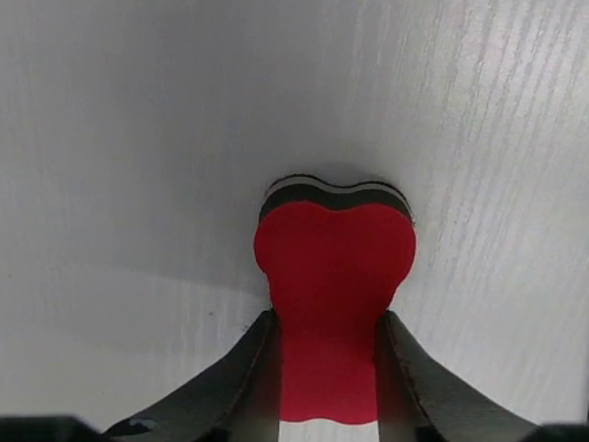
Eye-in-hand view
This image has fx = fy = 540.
**Question:** Give the depth of the spot at pixel (385, 228) relative to the camera. Give it in cm.
**Answer:** About 12.9 centimeters.

**Question:** Compute the depth of the spot at pixel (473, 194) in camera coordinates. Give it in cm.
**Answer:** About 13.8 centimeters.

**Question:** I need the actual distance from the spot at pixel (458, 410) to the red eraser @ (333, 252), not the on-screen one. Give it in cm.
**Answer:** About 5.9 centimeters.

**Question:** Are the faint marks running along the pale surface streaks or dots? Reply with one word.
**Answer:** Streaks

**Question:** How far does the red eraser @ (333, 252) lie from the point of view of this shot in cm?
**Answer:** About 13.2 centimeters.

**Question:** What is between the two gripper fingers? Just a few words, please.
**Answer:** A red bone-shaped object

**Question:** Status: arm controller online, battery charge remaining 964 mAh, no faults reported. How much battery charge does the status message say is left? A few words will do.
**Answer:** 964 mAh

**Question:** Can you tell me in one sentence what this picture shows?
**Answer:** A dark two-fingered gripper is around a red, bone-shaped object with dark and grey layers, seen from above on a pale surface.

